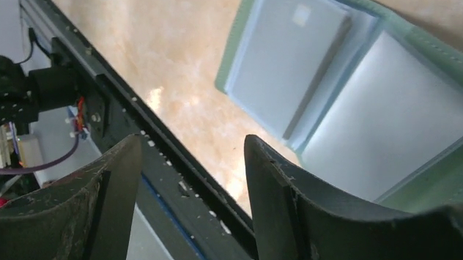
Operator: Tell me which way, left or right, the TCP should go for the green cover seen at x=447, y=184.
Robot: right
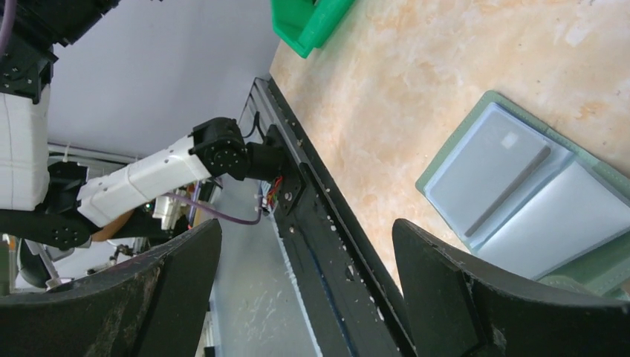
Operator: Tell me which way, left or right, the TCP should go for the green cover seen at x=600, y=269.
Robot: right
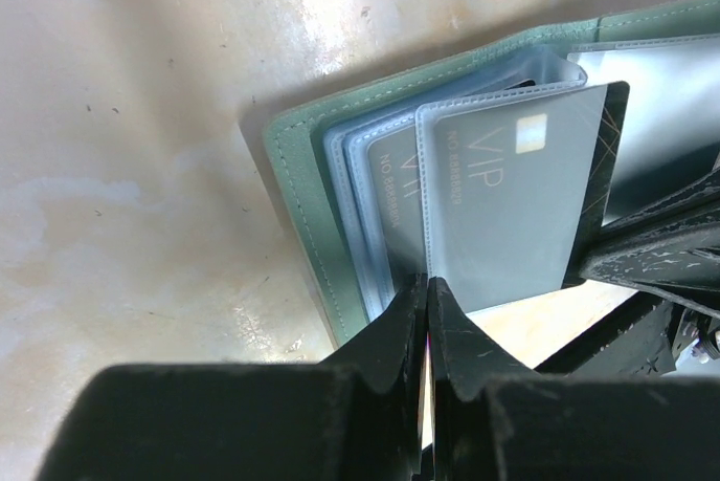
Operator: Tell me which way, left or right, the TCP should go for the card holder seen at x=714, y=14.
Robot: right
